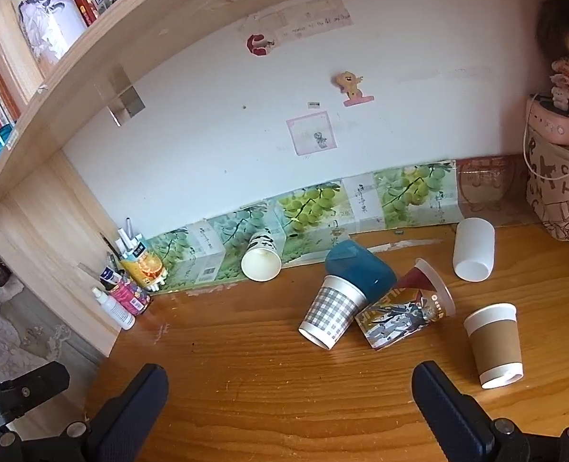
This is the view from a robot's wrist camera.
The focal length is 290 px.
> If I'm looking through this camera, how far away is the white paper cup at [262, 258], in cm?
53.8 cm.
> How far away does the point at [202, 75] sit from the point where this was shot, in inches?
17.7 in.
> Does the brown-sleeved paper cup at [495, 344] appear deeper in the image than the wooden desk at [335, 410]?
No.
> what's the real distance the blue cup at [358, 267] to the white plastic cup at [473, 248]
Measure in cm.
17.4 cm.
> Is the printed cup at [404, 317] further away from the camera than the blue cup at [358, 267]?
No.
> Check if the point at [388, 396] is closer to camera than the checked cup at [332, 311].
Yes.
